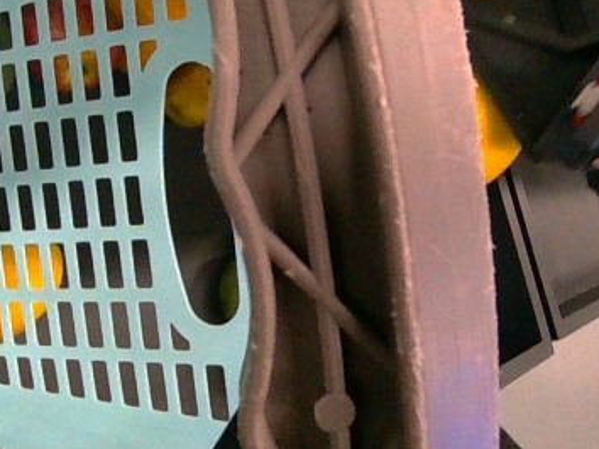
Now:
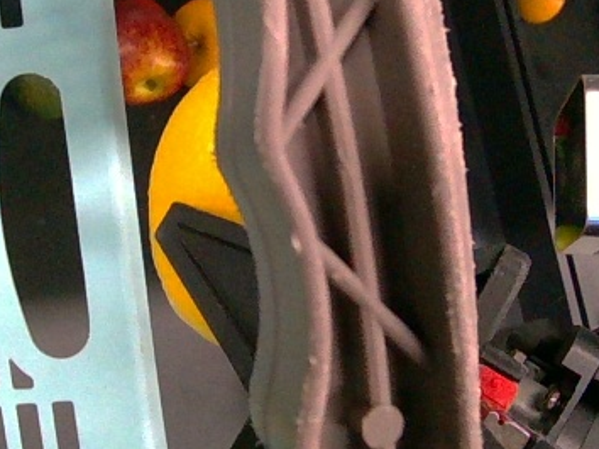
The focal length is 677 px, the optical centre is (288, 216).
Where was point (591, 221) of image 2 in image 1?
moved
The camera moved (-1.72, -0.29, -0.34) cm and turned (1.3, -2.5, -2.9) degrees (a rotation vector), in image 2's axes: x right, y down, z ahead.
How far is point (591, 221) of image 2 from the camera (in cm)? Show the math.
Match in image 1: it moved, so can't triangulate
Depth ≈ 16.3 cm
